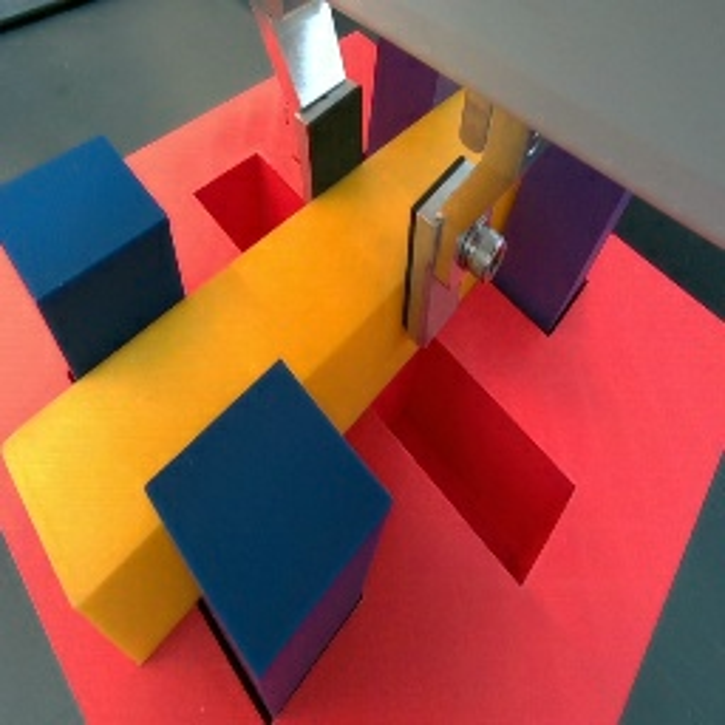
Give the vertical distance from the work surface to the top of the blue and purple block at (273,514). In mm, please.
109 millimeters
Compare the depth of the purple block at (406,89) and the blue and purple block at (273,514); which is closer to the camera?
the blue and purple block
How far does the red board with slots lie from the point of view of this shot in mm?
158 millimeters
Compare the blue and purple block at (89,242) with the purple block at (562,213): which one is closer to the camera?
the blue and purple block
